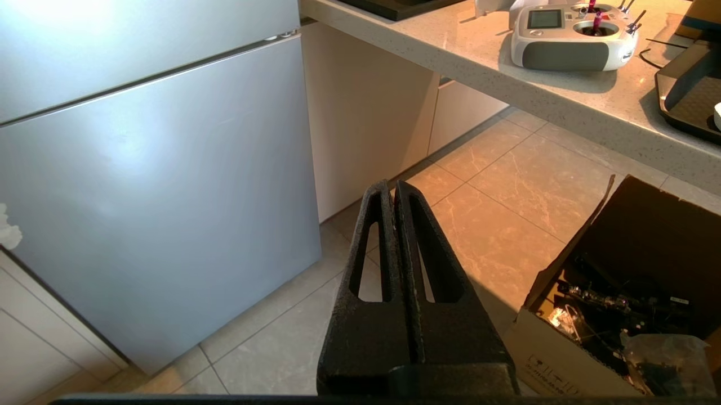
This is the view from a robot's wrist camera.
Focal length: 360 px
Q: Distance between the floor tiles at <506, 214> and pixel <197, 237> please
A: 113.9 centimetres.
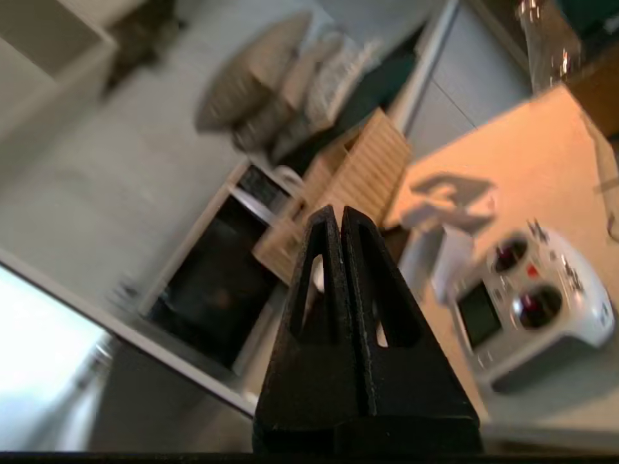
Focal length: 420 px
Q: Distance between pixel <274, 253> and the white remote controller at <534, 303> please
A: 64.4 centimetres.
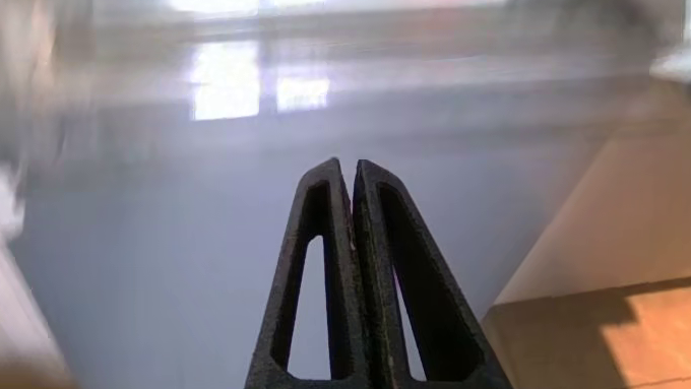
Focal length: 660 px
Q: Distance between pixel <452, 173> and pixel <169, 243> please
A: 29.4 centimetres.
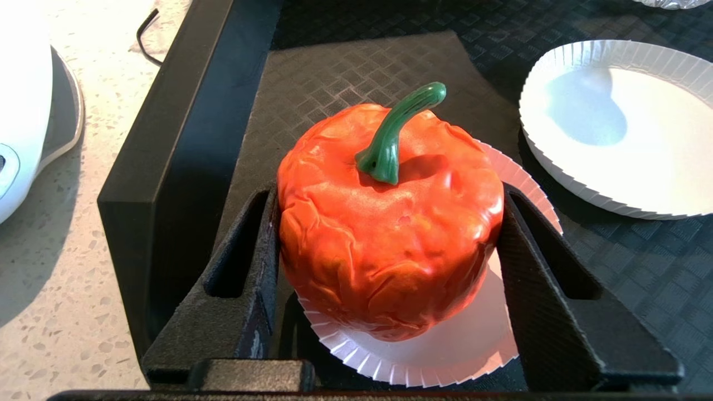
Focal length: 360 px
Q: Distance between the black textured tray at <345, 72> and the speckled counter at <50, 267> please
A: 17.8 centimetres.
